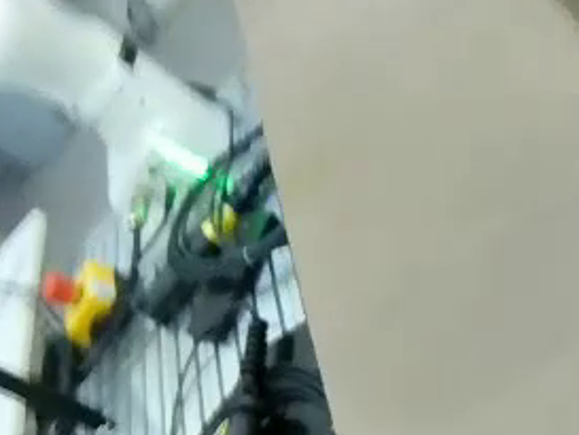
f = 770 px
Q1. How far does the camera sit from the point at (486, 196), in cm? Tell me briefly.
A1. 40.2 cm.

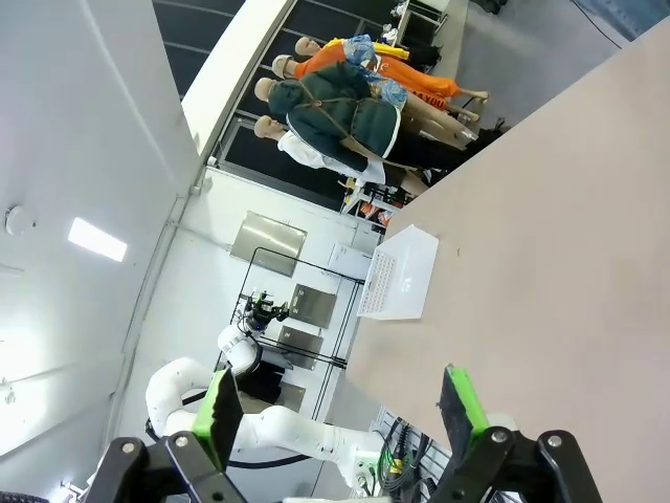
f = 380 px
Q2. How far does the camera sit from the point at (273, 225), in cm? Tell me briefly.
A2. 436.1 cm.

